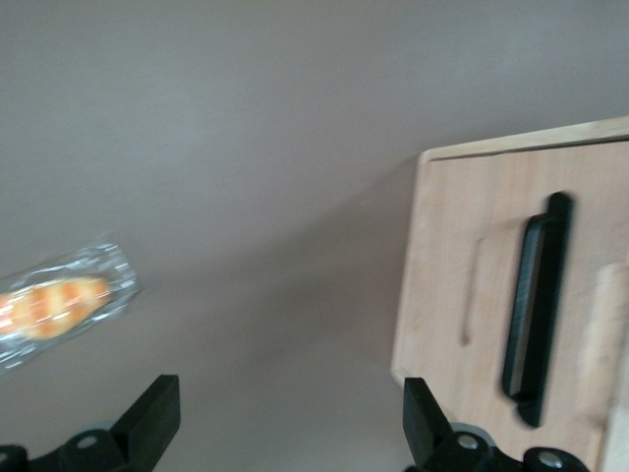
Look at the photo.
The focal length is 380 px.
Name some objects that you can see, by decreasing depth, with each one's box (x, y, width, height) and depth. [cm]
- wooden cabinet: [392, 118, 237, 353]; 40.4 cm
- plastic wrapped bread: [0, 243, 138, 132]; 40.4 cm

